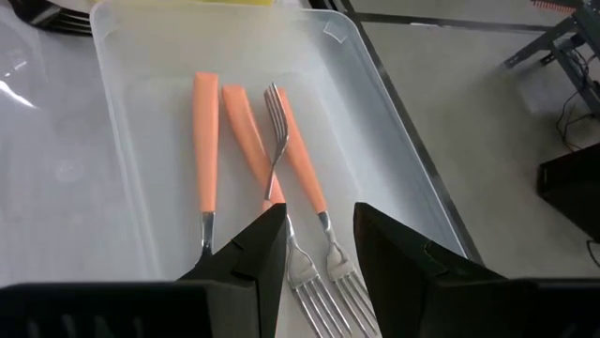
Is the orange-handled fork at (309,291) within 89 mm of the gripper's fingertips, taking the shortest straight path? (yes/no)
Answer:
no
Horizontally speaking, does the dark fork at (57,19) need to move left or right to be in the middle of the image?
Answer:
right
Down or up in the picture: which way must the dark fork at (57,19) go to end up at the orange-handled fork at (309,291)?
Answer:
down
